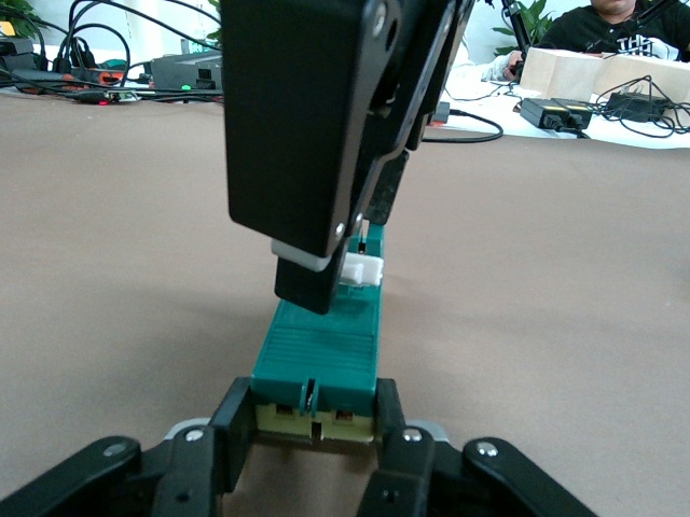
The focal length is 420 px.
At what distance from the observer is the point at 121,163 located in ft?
1.305

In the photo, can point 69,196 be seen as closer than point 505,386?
No

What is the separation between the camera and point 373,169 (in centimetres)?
13.1

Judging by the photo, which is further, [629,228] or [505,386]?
[629,228]

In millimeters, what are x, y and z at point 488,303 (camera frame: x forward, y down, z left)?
(234, 23, -79)

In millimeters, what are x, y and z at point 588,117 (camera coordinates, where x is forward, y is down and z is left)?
(667, -234, -386)

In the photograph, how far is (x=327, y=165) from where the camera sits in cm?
9.8

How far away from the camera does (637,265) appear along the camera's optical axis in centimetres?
28.2

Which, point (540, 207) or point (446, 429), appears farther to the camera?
point (540, 207)

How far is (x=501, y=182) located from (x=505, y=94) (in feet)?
2.014

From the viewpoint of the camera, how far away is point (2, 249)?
0.255m

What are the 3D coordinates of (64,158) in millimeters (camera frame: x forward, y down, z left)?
(400, -101, 275)

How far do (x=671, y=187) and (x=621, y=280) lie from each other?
24.4 centimetres

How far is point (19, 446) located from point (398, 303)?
17.2 centimetres

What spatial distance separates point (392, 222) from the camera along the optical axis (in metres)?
0.318

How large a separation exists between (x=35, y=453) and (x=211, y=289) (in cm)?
10.8

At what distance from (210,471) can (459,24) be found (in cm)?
15.5

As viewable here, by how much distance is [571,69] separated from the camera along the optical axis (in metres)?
0.875

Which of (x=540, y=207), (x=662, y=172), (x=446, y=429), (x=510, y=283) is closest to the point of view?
(x=446, y=429)

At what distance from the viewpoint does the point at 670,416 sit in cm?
17.3

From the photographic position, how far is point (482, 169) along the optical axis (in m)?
0.440

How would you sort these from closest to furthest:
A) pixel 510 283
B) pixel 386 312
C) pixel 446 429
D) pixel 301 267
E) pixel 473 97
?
1. pixel 301 267
2. pixel 446 429
3. pixel 386 312
4. pixel 510 283
5. pixel 473 97

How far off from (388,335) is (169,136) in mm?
400
